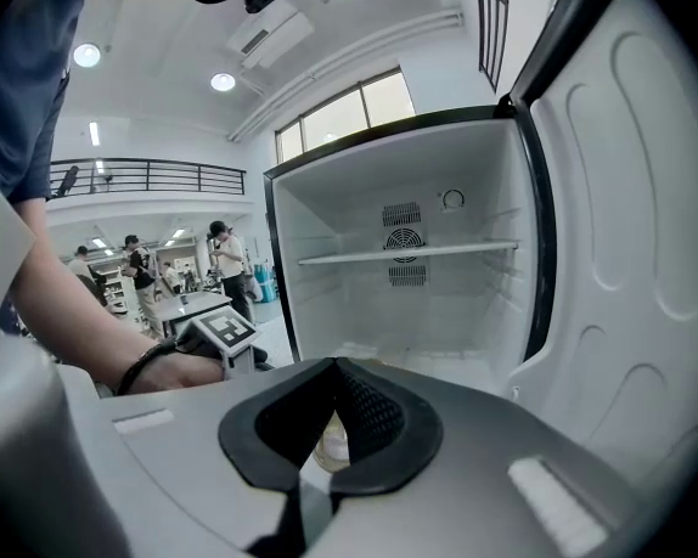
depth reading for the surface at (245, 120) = 111 inches.
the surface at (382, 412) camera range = 3 inches.
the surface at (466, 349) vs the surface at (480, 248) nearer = The surface at (480, 248).
